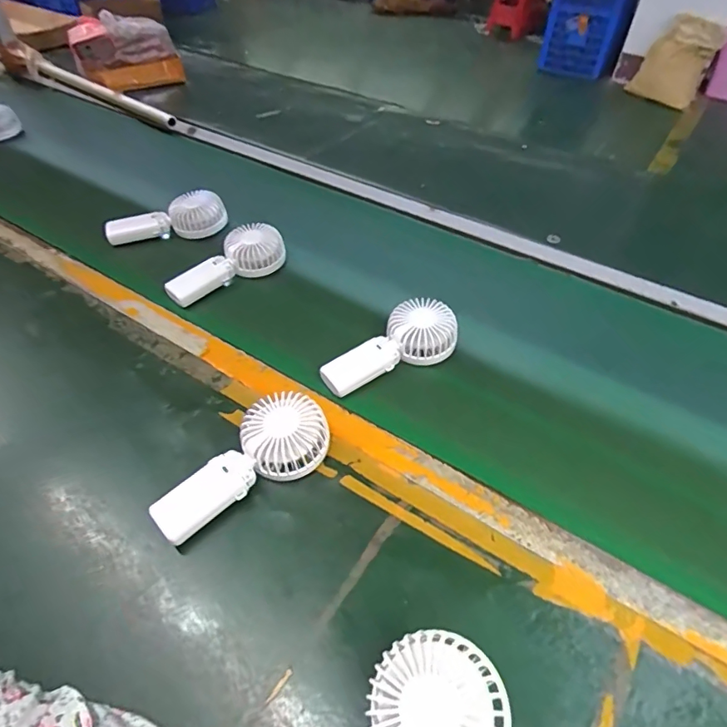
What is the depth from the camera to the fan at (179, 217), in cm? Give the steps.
Edges: (107, 240), (225, 207)
Actual size across the view ≈ 19.8 cm
Apparent size = sqrt((225 - 107)^2 + (240 - 207)^2) = 123 px
Focal length ≈ 480 px
Depth = focal length * actual size / apparent size = 480 * 19.8 / 123 = 77.3 cm
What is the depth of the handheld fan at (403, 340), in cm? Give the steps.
Edges: (319, 370), (457, 321)
Actual size across the view ≈ 18.1 cm
Apparent size = sqrt((457 - 319)^2 + (370 - 321)^2) = 146 px
Depth = focal length * actual size / apparent size = 480 * 18.1 / 146 = 59.5 cm
